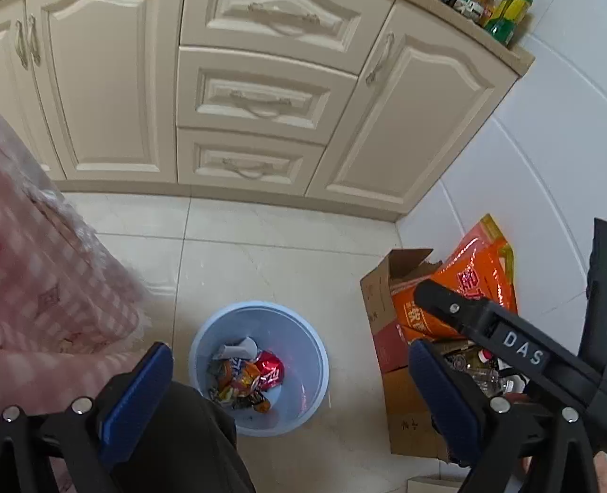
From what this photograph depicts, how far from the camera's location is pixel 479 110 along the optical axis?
0.638m

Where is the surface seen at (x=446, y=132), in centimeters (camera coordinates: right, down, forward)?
(41.1, -33.0, 71.8)

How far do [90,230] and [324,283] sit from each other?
29.47 inches

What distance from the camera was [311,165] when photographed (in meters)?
0.820

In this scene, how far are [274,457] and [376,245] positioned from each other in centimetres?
78.1

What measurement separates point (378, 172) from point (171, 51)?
668mm

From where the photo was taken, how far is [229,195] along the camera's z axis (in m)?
0.915

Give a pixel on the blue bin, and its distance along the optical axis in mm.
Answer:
[259, 366], 649 mm

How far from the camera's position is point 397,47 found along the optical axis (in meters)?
0.504

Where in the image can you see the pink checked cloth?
(4, 276)

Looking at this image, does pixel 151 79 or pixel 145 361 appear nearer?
pixel 145 361

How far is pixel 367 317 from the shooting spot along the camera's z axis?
0.884 m

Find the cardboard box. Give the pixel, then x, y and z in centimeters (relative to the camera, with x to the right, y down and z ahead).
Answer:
(386,324), at (22.6, 20.5, 74.0)

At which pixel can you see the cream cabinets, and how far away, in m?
[259, 87], 0.586 m

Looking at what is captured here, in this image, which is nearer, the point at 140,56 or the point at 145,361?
the point at 145,361

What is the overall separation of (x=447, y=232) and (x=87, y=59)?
1.093m

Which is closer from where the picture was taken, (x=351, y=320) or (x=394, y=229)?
(x=351, y=320)

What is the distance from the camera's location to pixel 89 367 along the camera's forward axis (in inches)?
4.42

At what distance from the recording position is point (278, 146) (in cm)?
74.9

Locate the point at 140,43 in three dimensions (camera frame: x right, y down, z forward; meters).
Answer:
(-0.332, -0.434, 0.428)

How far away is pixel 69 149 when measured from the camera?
0.605 metres
